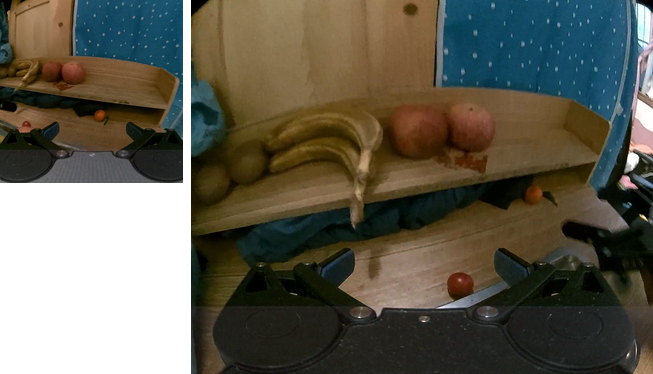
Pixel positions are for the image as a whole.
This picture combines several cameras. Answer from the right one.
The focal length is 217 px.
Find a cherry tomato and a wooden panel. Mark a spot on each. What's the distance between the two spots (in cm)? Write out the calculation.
Cherry tomato: at (460, 283), depth: about 18.8 cm
Wooden panel: at (321, 51), depth: about 19.5 cm
Gap across the image: about 30.2 cm
Depth gap = 19.5 - 18.8 = 0.7 cm
Distance = sqrt(gap across the image^2 + depth gap^2) = sqrt(30.2^2 + 0.7^2) = 30.2 cm
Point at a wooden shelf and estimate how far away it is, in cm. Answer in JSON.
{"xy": [523, 161], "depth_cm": 26.3}
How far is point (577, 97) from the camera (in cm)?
32.4
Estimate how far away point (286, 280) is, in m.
0.079
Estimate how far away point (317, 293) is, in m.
0.069
